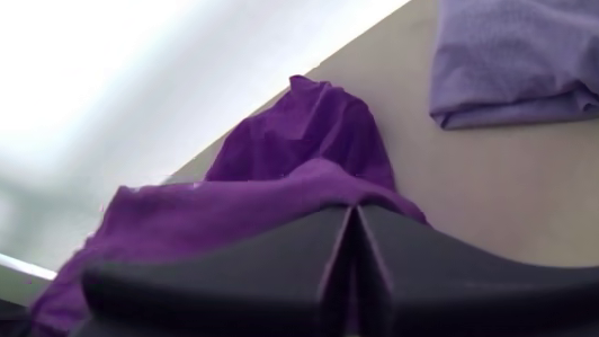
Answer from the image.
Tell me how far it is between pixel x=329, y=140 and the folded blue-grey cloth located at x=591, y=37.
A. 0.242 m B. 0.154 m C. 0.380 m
A.

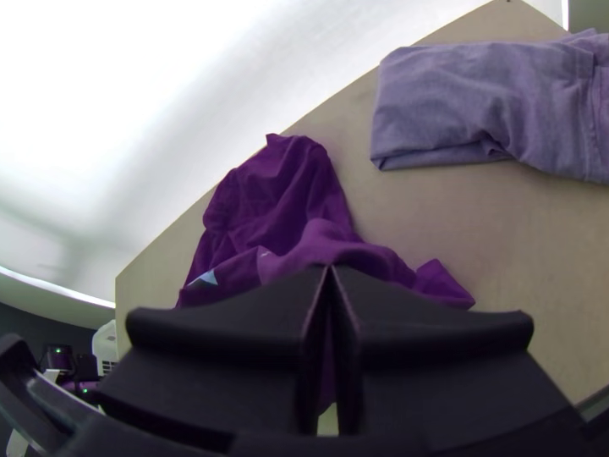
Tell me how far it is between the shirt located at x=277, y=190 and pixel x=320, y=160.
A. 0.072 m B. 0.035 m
A.

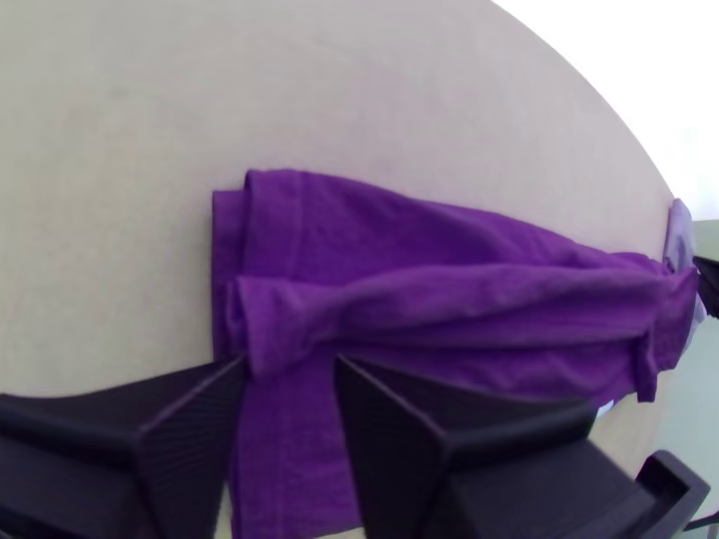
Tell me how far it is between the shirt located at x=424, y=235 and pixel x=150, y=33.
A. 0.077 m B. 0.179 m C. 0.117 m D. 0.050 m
B.

